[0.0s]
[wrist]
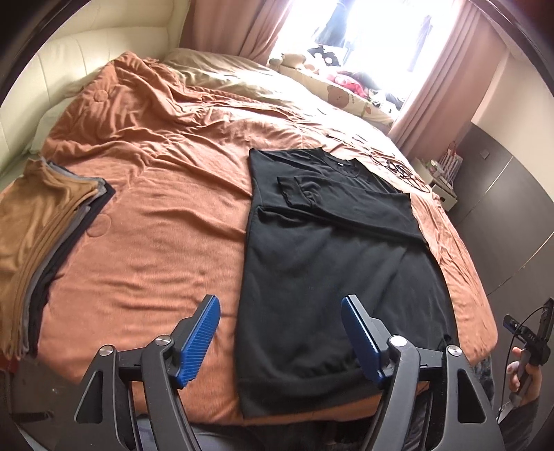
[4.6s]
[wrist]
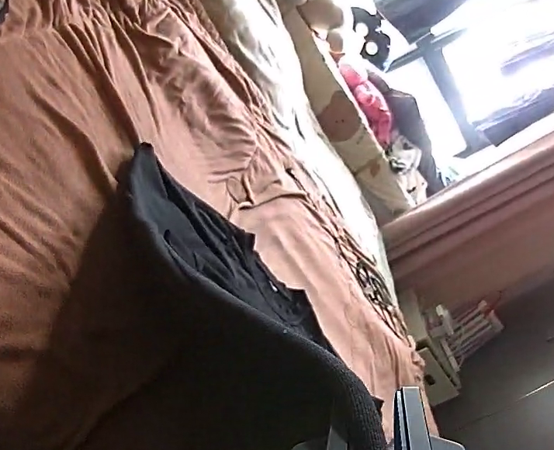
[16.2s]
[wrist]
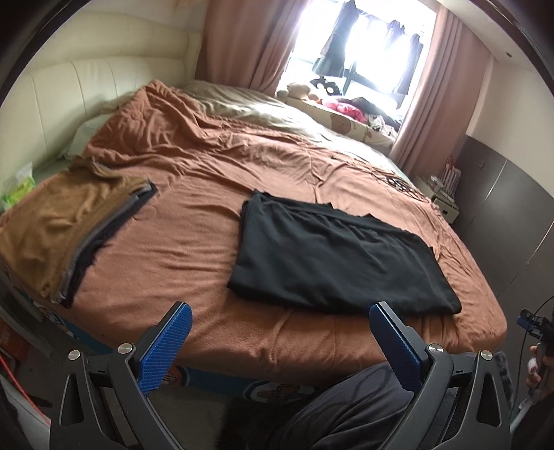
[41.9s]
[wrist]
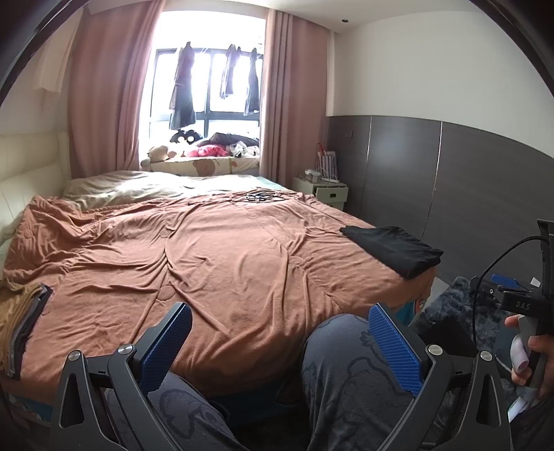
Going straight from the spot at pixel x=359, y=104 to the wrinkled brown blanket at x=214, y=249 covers 1.949 metres.
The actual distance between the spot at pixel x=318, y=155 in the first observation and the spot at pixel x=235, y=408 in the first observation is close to 0.683 metres.
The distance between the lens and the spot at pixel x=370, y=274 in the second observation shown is 1.324 metres.
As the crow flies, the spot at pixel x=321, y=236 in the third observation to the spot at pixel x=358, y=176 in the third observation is 0.568 metres.
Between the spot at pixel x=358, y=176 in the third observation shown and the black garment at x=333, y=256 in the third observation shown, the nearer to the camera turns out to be the black garment at x=333, y=256 in the third observation shown.
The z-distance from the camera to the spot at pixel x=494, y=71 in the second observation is 2.238 metres.
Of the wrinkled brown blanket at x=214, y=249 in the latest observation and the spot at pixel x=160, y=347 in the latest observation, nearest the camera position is the spot at pixel x=160, y=347 in the latest observation.
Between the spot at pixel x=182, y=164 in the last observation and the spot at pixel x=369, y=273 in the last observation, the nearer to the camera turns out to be the spot at pixel x=369, y=273 in the last observation.
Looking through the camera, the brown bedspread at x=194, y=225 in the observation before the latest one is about 0.397 metres away.
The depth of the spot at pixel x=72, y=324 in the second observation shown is 0.343 metres.
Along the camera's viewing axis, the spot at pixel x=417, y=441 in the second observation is 0.089 metres out.
